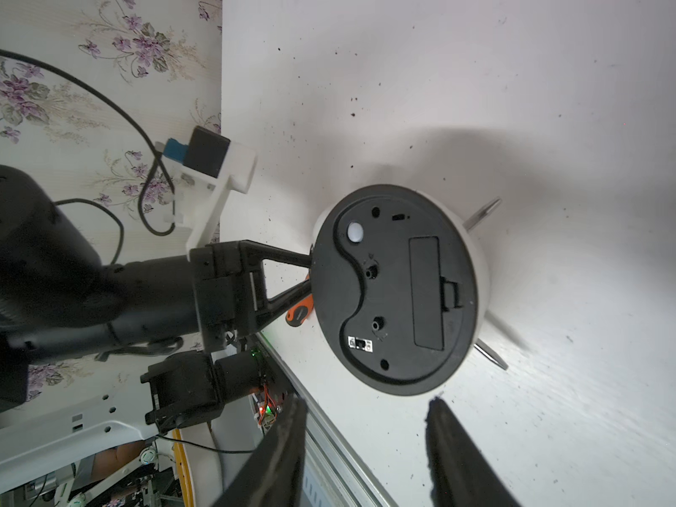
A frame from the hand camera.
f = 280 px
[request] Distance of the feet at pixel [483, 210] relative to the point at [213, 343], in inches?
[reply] Just about 7.4 inches.
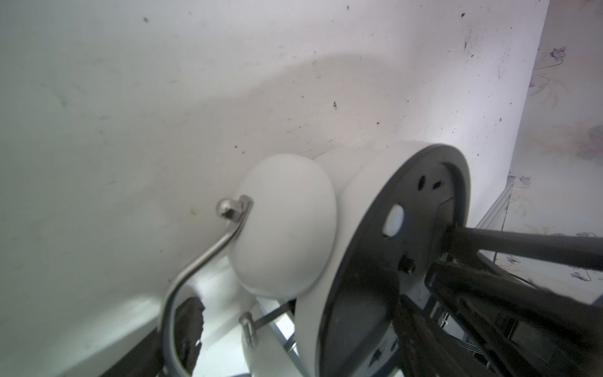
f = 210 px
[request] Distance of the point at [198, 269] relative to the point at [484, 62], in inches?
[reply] Just about 12.4 inches.
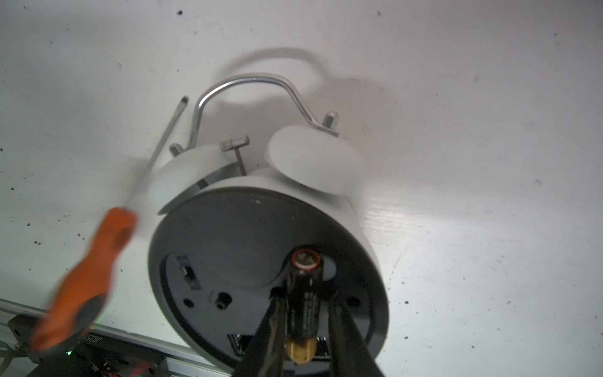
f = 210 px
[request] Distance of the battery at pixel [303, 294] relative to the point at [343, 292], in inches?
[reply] Just about 0.8 inches.
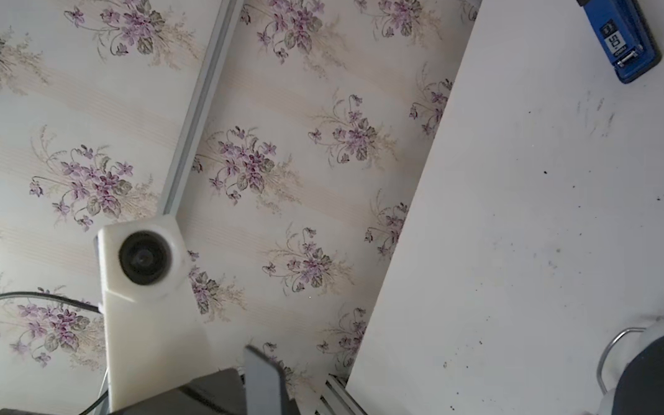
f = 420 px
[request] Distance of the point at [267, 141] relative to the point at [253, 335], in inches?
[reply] Just about 12.5 inches.
